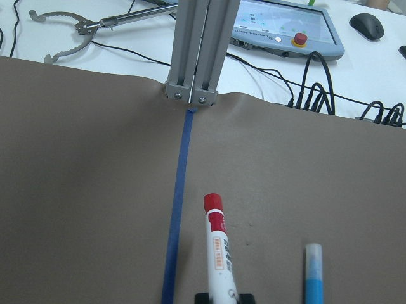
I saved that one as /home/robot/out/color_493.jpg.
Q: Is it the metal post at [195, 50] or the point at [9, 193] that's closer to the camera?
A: That would be the point at [9, 193].
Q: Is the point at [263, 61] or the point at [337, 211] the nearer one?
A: The point at [337, 211] is closer.
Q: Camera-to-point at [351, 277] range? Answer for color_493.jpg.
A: Depth: 29.5 cm.
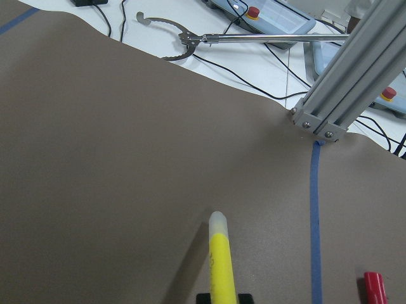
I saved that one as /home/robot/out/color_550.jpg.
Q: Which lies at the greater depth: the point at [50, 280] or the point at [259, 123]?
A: The point at [259, 123], I'd say.
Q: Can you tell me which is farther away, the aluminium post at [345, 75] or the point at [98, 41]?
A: The farther one is the point at [98, 41].
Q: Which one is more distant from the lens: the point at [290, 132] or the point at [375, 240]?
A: The farther one is the point at [290, 132].
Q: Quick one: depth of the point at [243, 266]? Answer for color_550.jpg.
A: About 24.7 cm from the camera.
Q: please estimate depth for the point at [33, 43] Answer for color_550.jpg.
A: Depth: 33.7 cm.
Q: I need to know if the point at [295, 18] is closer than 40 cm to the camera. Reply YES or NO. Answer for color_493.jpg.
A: NO.
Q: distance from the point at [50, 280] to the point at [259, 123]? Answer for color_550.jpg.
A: Approximately 27.5 cm.
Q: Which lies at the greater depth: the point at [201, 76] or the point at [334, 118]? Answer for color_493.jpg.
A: It's the point at [334, 118].
